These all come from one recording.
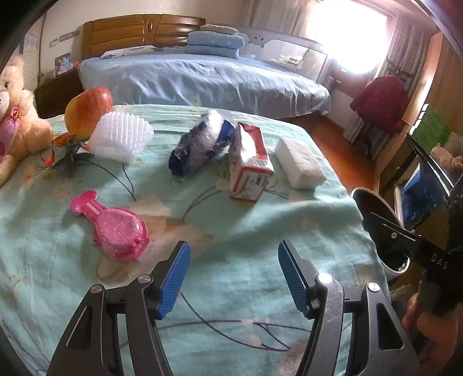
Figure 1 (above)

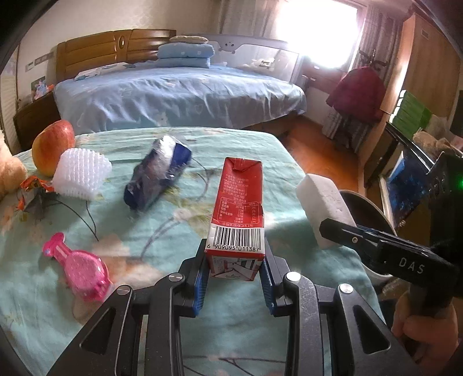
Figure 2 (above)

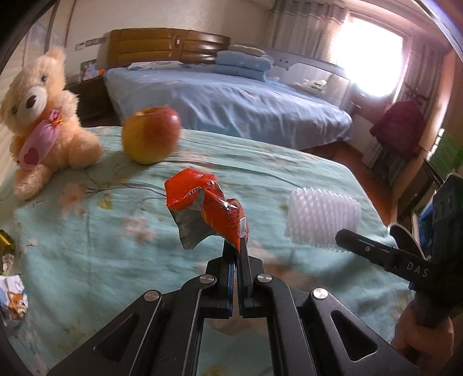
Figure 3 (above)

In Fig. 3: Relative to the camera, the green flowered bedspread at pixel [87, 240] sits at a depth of 5.4 in.
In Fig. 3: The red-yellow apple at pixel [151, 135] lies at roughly 7.9 in from the camera.
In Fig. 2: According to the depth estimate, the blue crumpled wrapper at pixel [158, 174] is 7.0 in from the camera.
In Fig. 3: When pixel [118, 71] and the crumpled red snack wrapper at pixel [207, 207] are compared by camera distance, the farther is pixel [118, 71].
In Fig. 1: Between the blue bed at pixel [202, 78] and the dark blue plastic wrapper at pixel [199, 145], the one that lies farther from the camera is the blue bed.
